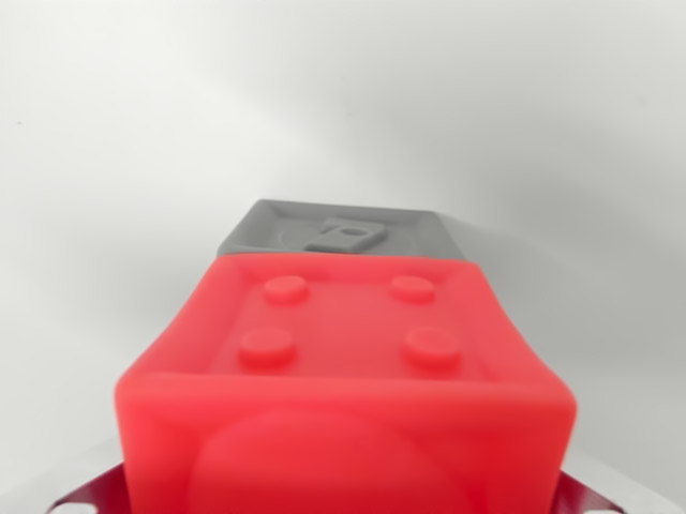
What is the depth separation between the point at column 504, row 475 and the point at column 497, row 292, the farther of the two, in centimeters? approx. 10.4 cm
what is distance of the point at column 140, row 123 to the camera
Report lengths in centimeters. approx. 16.1 cm
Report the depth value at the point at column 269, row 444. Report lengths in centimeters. approx. 6.7 cm
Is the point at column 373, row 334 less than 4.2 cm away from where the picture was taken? no
